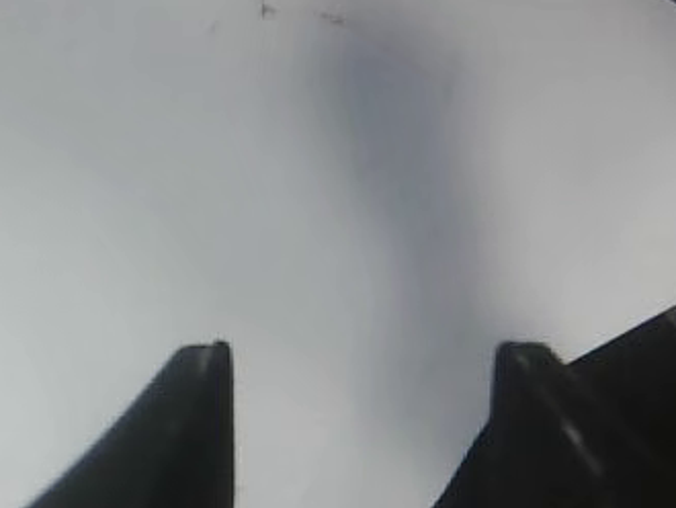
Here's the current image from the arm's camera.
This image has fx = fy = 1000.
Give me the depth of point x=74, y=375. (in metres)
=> 0.310
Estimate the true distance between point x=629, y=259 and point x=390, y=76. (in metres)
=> 0.105
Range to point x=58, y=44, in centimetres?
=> 28.3
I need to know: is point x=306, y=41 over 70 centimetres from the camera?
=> no
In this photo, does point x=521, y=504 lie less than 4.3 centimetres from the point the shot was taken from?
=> no
